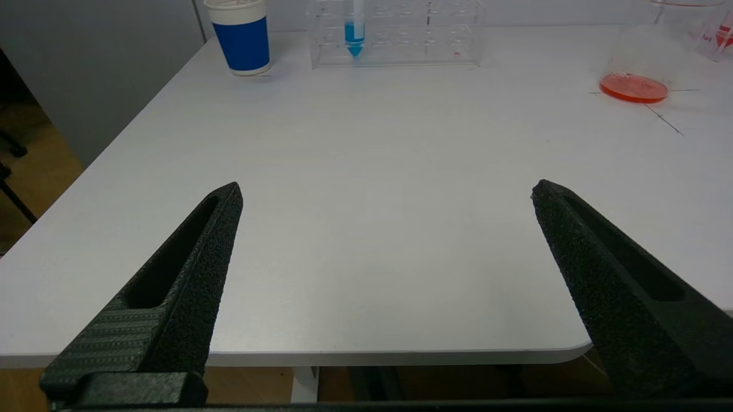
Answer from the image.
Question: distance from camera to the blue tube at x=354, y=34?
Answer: 0.513 meters

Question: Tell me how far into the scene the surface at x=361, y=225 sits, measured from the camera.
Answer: 0.292 meters

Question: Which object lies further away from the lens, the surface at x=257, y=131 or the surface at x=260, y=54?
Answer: the surface at x=260, y=54

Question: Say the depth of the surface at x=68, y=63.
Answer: 0.773 meters

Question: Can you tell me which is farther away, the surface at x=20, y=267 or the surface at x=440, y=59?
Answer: the surface at x=440, y=59

